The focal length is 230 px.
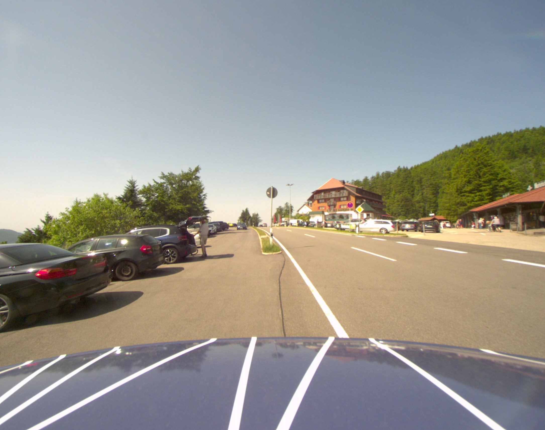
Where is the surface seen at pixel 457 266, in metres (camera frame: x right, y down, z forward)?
(5.70, 1.63, 7.60)

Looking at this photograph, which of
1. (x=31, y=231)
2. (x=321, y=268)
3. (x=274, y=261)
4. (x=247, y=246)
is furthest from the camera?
(x=31, y=231)

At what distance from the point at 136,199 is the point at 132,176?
2.88 meters

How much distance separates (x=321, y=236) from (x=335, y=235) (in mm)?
1493

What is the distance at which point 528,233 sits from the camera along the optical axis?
76.9 feet

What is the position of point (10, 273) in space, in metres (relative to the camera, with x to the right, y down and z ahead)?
(-4.19, 0.94, 3.29)

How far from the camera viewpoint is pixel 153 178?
28.3 metres

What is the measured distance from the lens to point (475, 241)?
16.3 m

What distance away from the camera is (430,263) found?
26.8 feet

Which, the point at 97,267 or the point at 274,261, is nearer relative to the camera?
the point at 97,267

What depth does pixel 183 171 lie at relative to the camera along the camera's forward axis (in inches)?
1231

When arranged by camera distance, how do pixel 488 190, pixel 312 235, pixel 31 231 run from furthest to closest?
1. pixel 488 190
2. pixel 31 231
3. pixel 312 235

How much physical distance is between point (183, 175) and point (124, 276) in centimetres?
2698

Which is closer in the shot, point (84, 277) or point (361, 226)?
point (84, 277)

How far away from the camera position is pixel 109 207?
72.3 ft

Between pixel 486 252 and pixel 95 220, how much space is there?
29398 millimetres

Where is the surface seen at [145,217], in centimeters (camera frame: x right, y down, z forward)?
(-1539, 36, 2627)

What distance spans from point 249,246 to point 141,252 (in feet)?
32.0

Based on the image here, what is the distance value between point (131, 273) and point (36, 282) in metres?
3.10

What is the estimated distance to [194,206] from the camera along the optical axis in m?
31.9

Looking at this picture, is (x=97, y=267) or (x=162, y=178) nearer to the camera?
(x=97, y=267)

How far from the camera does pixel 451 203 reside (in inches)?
2504

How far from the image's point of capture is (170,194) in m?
28.5
